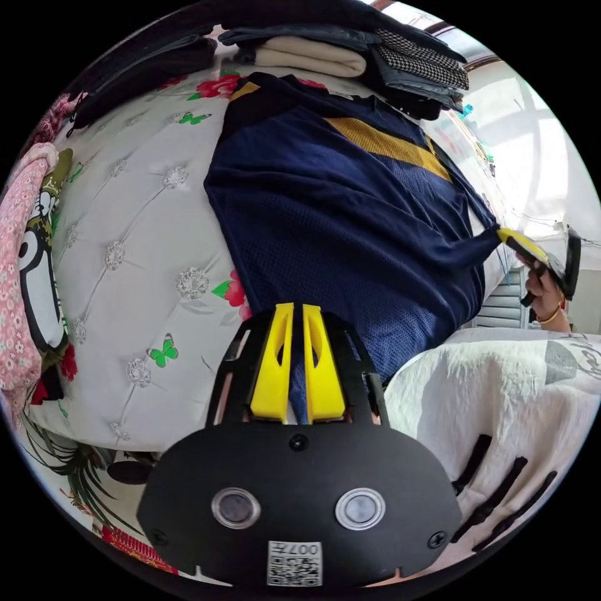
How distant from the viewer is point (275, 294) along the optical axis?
0.185 metres

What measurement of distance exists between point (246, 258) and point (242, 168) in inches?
4.48

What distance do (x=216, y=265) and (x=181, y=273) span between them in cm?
4.0

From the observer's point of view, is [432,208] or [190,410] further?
[432,208]

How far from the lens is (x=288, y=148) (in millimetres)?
178

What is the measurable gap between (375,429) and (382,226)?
0.799 feet

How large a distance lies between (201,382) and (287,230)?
7.65 inches

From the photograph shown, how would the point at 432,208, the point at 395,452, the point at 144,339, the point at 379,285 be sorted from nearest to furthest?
the point at 395,452
the point at 144,339
the point at 379,285
the point at 432,208

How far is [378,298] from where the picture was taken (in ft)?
0.711

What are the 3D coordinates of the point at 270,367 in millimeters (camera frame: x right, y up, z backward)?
(-14, -28, -77)

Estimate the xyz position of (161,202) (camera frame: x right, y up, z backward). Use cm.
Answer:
(-16.8, 12.3, -14.9)

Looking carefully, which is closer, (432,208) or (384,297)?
(384,297)

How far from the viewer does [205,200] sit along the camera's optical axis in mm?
165

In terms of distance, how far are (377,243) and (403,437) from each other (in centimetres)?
22.8

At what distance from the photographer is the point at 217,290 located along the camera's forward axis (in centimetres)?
17.4

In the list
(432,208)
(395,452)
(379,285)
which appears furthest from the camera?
(432,208)

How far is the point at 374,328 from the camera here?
0.696 feet

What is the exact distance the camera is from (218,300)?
17.4 centimetres

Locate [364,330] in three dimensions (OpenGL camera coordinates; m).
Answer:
(0.077, -0.030, -0.209)

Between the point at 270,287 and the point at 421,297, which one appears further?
the point at 421,297

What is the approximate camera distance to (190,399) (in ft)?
0.521

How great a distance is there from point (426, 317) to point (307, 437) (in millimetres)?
277

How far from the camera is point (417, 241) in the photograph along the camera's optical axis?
0.771ft
